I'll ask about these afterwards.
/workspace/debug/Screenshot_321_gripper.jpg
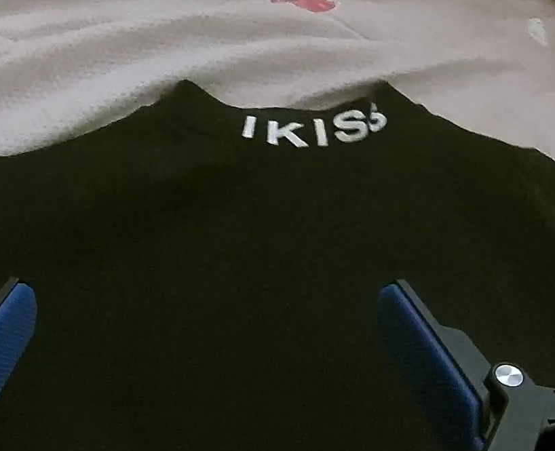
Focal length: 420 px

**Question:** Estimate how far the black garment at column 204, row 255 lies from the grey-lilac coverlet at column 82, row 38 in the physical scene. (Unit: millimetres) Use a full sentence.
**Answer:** The actual distance between the grey-lilac coverlet at column 82, row 38 and the black garment at column 204, row 255 is close to 183 millimeters.

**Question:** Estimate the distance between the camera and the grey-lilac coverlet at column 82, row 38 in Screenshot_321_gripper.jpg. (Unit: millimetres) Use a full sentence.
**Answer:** Relative to the camera, the grey-lilac coverlet at column 82, row 38 in Screenshot_321_gripper.jpg sits at a depth of 244 millimeters.

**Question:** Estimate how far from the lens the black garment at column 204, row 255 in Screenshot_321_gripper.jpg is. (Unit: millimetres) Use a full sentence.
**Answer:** From where the picture was taken, the black garment at column 204, row 255 in Screenshot_321_gripper.jpg is about 183 millimeters away.

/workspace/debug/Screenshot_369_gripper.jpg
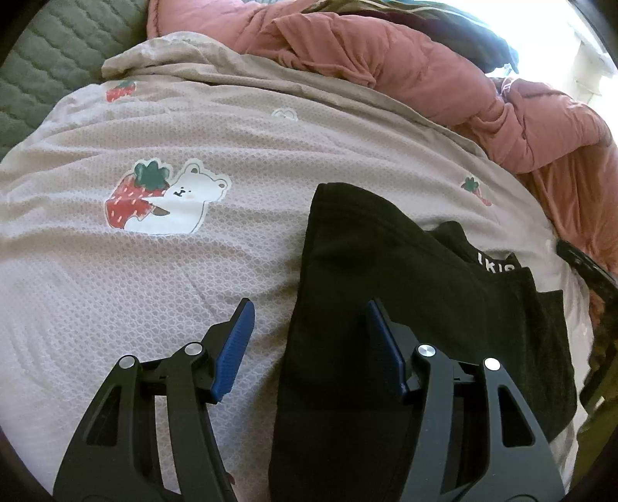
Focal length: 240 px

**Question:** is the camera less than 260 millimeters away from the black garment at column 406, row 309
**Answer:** Yes.

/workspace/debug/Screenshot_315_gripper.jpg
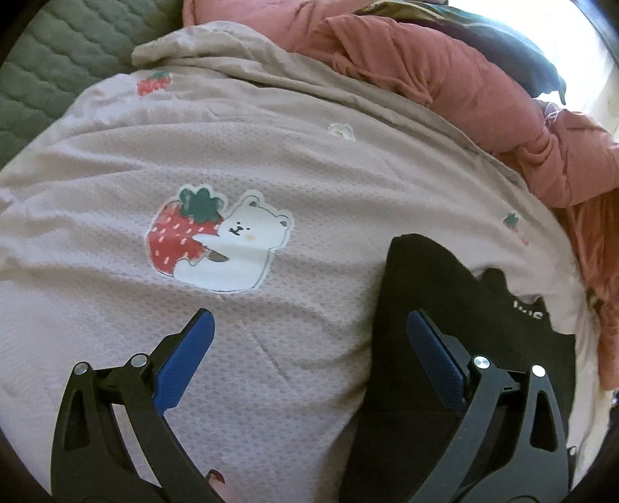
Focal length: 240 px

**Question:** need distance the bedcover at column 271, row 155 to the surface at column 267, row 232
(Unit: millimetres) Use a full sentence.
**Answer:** distance from the bedcover at column 271, row 155 to the surface at column 267, row 232 is roughly 78 millimeters

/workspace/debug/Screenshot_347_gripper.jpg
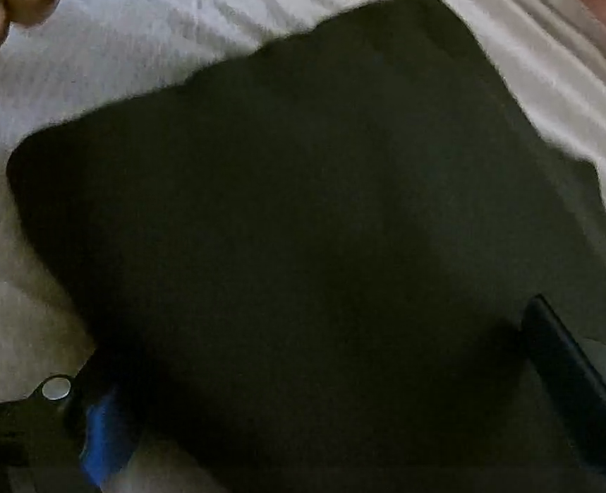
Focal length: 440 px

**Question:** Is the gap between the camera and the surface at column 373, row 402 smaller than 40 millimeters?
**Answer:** No.

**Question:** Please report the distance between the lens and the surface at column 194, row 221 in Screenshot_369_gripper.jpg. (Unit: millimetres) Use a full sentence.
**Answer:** The surface at column 194, row 221 in Screenshot_369_gripper.jpg lies at roughly 148 millimeters from the camera.

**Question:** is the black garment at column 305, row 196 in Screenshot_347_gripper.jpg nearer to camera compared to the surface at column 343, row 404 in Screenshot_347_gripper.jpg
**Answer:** No.

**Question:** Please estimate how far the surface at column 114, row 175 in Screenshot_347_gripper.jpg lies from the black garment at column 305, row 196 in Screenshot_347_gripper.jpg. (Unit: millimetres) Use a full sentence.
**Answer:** The black garment at column 305, row 196 in Screenshot_347_gripper.jpg lies at a distance from the surface at column 114, row 175 in Screenshot_347_gripper.jpg of about 51 millimeters.

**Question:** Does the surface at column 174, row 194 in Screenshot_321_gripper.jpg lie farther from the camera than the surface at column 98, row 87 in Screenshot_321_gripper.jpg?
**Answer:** No.

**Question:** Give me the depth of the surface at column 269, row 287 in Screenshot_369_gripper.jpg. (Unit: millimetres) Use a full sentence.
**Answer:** Relative to the camera, the surface at column 269, row 287 in Screenshot_369_gripper.jpg sits at a depth of 138 millimeters.

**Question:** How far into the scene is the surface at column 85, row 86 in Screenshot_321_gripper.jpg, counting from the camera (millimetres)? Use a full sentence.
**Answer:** Measured from the camera, the surface at column 85, row 86 in Screenshot_321_gripper.jpg is 232 millimeters away.

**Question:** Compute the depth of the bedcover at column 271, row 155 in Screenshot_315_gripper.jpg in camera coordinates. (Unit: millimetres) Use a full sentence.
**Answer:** The range from the camera to the bedcover at column 271, row 155 in Screenshot_315_gripper.jpg is 194 millimeters.

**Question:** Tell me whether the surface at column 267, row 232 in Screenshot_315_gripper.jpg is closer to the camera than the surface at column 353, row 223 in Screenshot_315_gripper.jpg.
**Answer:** Yes.

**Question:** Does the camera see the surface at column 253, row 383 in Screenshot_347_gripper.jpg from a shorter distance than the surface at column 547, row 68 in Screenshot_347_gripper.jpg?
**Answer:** Yes.

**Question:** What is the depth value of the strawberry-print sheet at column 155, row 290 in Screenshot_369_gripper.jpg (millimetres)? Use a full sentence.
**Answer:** Judging by eye, the strawberry-print sheet at column 155, row 290 in Screenshot_369_gripper.jpg is 114 millimeters from the camera.

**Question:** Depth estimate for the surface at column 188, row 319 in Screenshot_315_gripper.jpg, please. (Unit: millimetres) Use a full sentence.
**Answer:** The camera sees the surface at column 188, row 319 in Screenshot_315_gripper.jpg at a depth of 115 millimeters.

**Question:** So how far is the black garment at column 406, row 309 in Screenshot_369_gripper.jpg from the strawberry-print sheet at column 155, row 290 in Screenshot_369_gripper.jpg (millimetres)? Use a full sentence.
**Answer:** The black garment at column 406, row 309 in Screenshot_369_gripper.jpg and the strawberry-print sheet at column 155, row 290 in Screenshot_369_gripper.jpg sit about 144 millimeters from each other.

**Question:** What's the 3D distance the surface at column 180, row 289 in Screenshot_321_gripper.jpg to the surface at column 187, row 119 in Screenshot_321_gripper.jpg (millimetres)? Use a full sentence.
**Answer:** The surface at column 180, row 289 in Screenshot_321_gripper.jpg and the surface at column 187, row 119 in Screenshot_321_gripper.jpg are 100 millimeters apart.

